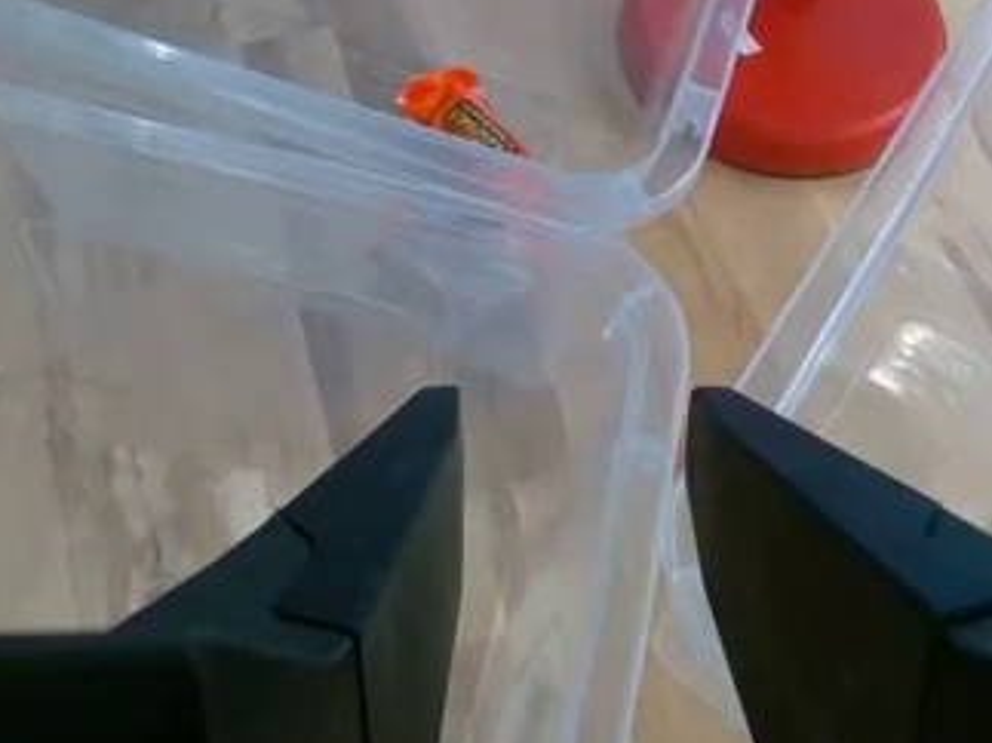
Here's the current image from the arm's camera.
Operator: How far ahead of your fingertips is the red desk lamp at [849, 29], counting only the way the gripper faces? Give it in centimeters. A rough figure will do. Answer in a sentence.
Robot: Projected onto the approach axis, the distance from the fingertips to the red desk lamp at [849, 29] comes to 36 centimeters.
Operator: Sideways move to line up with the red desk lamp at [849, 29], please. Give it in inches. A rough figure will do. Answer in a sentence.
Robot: To be in line with the red desk lamp at [849, 29], the fingertips should slide 6 inches to the right.
